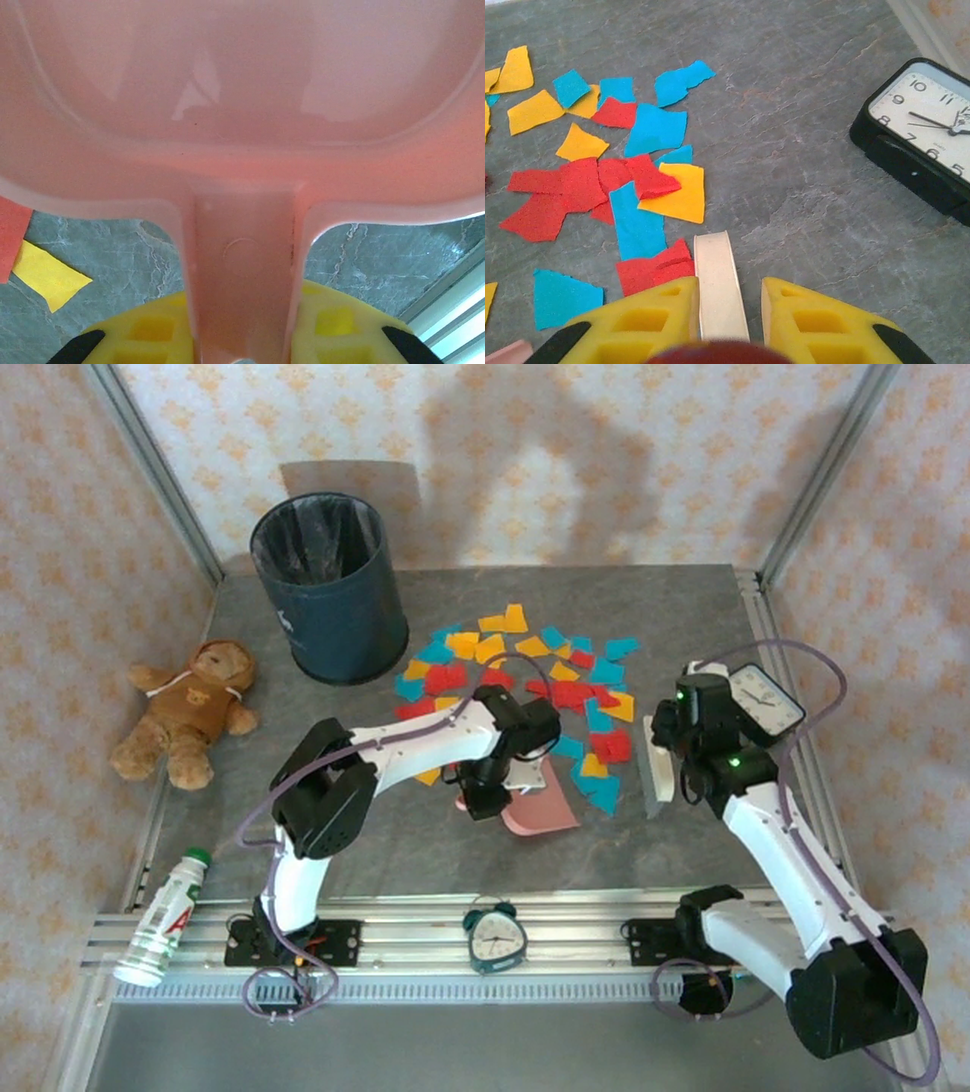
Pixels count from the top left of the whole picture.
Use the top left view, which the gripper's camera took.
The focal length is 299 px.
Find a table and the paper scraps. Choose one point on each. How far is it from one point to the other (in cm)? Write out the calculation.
Table: pixel (128, 250), depth ~ 15.3 cm
Paper scraps: pixel (45, 275), depth ~ 16.2 cm
Difference across the image ~ 5.2 cm
Depth difference = 16.2 - 15.3 = 0.9 cm
Total distance = sqrt(difference across the image**2 + depth difference**2) = sqrt(5.2**2 + 0.9**2) = 5.3 cm
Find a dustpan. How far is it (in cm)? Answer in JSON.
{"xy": [242, 91], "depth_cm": 8.1}
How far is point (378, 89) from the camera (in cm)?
8.0
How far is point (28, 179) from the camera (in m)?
0.060
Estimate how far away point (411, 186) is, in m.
0.065
